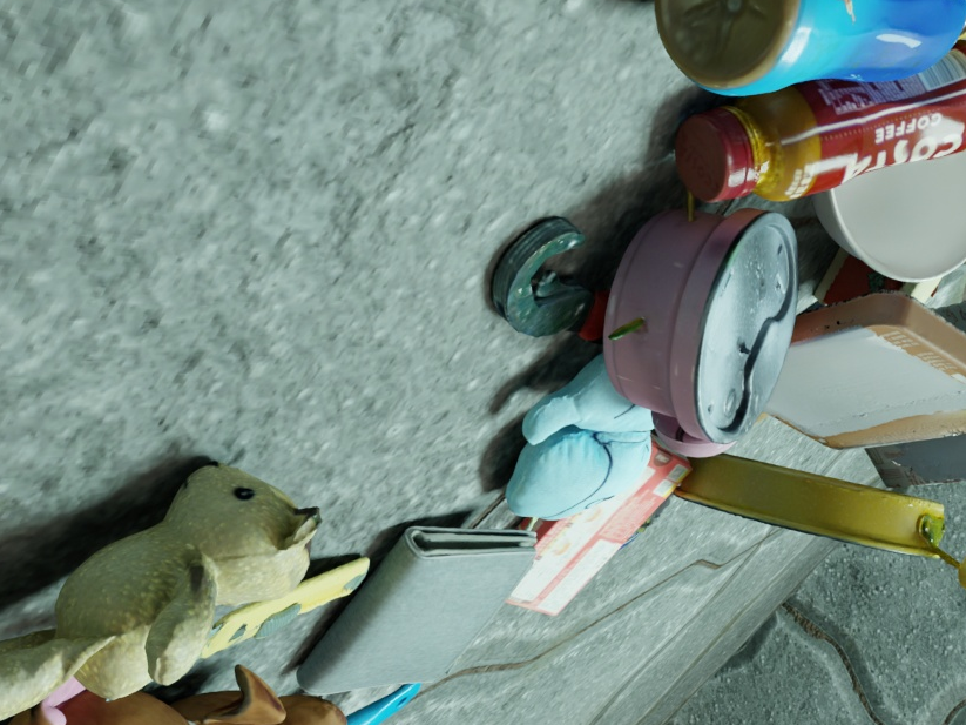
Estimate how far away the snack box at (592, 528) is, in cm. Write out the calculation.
Edges: (664, 450), (513, 605)
Actual size: about 15.0 cm
Apparent size = sqrt((664 - 513)^2 + (605 - 450)^2) = 216 px
Focal length: about 1080 px
Depth = focal length * actual size / apparent size = 1080 * 15.0 / 216 = 75.0 cm
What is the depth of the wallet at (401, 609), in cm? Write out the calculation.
Edges: (297, 682), (533, 533)
Actual size: about 16.7 cm
Apparent size = sqrt((533 - 297)^2 + (682 - 533)^2) = 279 px
Depth = focal length * actual size / apparent size = 1080 * 16.7 / 279 = 64.6 cm
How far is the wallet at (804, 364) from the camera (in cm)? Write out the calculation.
Edges: (841, 306), (798, 431)
Actual size: about 11.0 cm
Apparent size = sqrt((841 - 798)^2 + (431 - 306)^2) = 132 px
Depth = focal length * actual size / apparent size = 1080 * 11.0 / 132 = 90.0 cm
